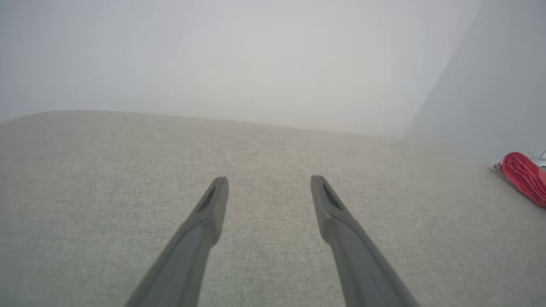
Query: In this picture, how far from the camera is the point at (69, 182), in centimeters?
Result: 20.7 centimeters or so.
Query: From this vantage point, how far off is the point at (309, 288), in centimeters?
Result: Maybe 16.7 centimeters.
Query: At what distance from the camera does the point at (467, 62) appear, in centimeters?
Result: About 60.0 centimeters.
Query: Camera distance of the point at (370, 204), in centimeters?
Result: 25.2 centimeters, roughly.
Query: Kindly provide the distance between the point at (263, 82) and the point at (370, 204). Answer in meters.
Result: Just about 0.418 meters.
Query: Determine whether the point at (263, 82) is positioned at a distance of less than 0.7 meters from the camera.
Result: Yes
